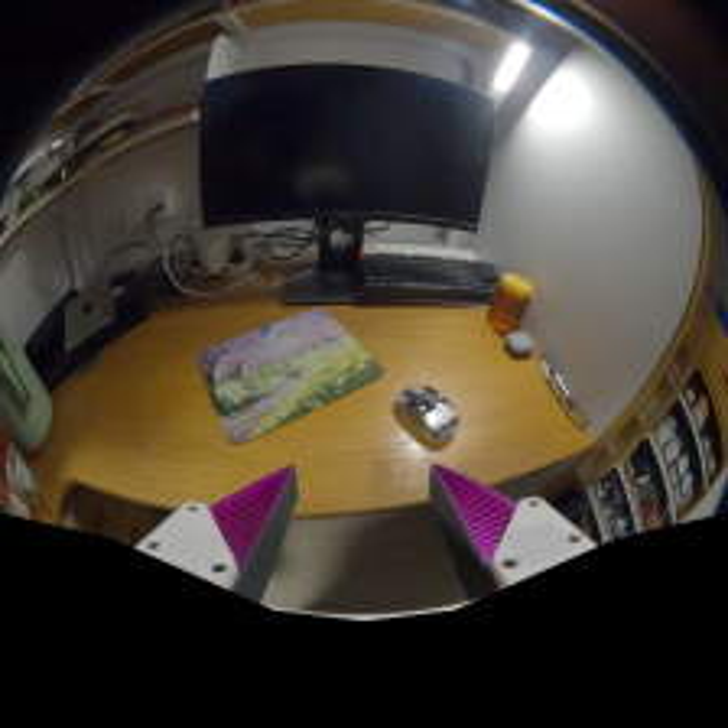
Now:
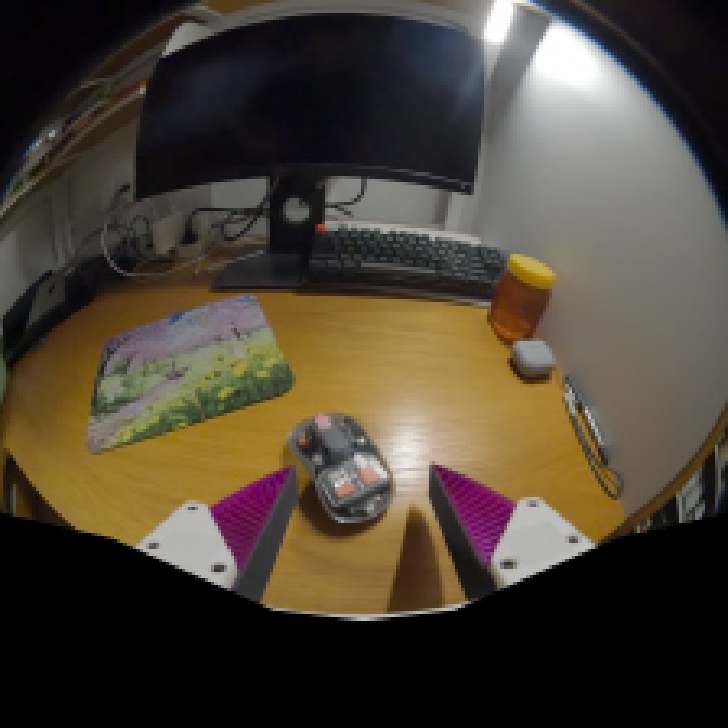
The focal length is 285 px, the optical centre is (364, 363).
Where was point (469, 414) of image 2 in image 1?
[485, 380]
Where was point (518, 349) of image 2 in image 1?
[509, 338]
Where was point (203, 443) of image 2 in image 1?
[339, 415]
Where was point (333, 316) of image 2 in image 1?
[388, 324]
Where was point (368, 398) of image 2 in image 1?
[429, 375]
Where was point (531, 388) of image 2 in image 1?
[519, 363]
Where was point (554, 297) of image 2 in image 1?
[532, 302]
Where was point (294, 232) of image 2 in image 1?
[339, 255]
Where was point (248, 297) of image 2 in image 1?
[320, 311]
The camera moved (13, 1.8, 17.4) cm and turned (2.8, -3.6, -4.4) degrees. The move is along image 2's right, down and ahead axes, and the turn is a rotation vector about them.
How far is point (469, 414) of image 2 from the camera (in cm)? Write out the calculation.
Same point in image 1: (485, 380)
Lens distortion: too large to triangulate
Depth by eye ~ 27.8 cm
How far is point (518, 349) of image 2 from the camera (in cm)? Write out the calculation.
Same point in image 1: (509, 338)
Lens distortion: too large to triangulate
Depth by eye ~ 32.7 cm
